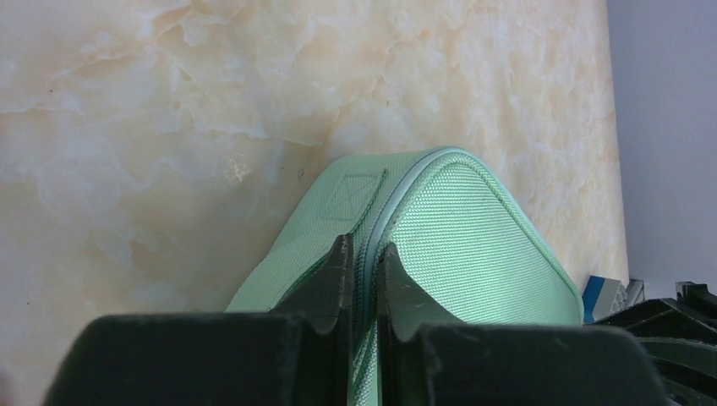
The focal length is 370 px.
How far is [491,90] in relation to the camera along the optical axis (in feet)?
1.12

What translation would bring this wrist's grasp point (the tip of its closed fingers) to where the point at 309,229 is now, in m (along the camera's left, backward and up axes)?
(0.028, -0.036, 0.006)

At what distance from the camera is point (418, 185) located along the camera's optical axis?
0.554ft

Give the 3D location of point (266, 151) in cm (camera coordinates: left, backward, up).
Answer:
(5.4, -20.3, 2.8)

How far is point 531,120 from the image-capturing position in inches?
15.51

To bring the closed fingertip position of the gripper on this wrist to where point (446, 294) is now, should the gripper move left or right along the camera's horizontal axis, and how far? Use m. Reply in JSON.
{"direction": "right", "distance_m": 0.043}

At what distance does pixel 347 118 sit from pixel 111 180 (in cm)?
13.5

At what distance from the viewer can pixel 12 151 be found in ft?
0.45

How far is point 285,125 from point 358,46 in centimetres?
7.8

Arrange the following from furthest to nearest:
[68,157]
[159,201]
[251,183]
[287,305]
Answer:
[251,183] → [159,201] → [68,157] → [287,305]

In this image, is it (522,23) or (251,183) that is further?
(522,23)

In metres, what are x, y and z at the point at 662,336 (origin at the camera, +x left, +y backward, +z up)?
(-0.222, -0.269, -0.099)

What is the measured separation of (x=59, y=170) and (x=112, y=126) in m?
0.03

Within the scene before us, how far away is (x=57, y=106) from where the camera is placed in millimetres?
145

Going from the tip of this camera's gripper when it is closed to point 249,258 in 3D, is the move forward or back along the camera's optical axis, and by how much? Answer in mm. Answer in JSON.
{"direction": "forward", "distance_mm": 51}

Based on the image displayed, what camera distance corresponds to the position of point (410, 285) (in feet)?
0.32

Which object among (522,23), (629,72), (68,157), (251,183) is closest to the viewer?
(68,157)

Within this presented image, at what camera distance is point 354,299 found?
128 millimetres

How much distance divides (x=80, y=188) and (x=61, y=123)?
2.7 cm

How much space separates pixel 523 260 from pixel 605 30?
0.47 metres

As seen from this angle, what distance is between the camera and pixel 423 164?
17.3 centimetres

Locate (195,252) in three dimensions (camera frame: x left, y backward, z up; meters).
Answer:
(0.085, -0.182, -0.025)

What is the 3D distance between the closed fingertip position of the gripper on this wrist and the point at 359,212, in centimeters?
2.1

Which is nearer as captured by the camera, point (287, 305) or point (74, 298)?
point (287, 305)

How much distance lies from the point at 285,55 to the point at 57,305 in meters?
0.16

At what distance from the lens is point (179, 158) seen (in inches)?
6.89

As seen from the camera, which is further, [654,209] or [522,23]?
[654,209]
